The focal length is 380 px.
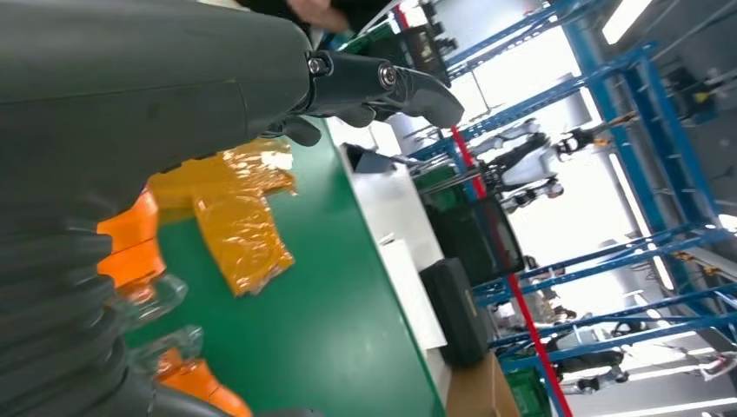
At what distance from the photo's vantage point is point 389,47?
2.280m
